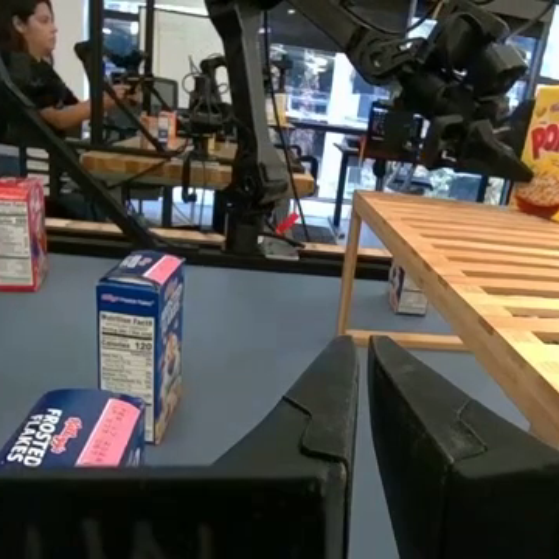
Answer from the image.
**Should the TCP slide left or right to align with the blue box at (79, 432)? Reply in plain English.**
Going by the photo, left.

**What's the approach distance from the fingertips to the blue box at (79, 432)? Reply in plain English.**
5 cm in the pointing direction.

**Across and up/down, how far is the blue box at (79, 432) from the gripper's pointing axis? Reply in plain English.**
Shift 10 cm to the left and 6 cm down.

